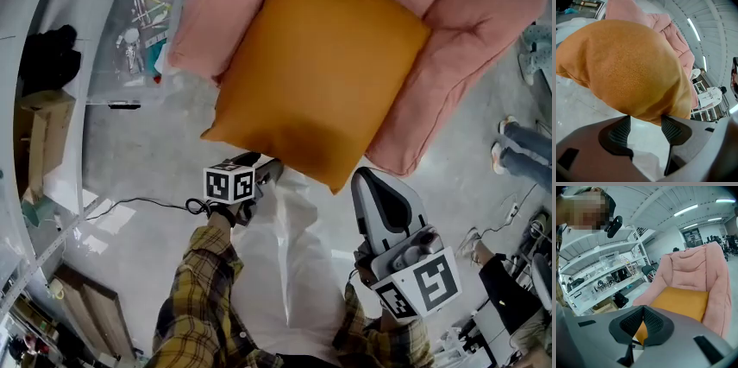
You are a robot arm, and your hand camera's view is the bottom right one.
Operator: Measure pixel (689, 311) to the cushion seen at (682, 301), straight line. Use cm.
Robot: Taking depth into account, pixel (689, 311) and the cushion seen at (682, 301) are 8.2 centimetres apart.
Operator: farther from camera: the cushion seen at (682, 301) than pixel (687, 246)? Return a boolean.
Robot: false
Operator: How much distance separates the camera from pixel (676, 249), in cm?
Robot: The camera is separated from pixel (676, 249) by 363.2 centimetres.
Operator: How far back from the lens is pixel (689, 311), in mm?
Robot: Pixel (689, 311) has a depth from the camera of 219 millimetres.
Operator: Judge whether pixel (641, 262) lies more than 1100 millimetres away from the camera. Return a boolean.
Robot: true
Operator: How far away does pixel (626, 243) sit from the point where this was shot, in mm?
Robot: The range from the camera to pixel (626, 243) is 1053 millimetres.
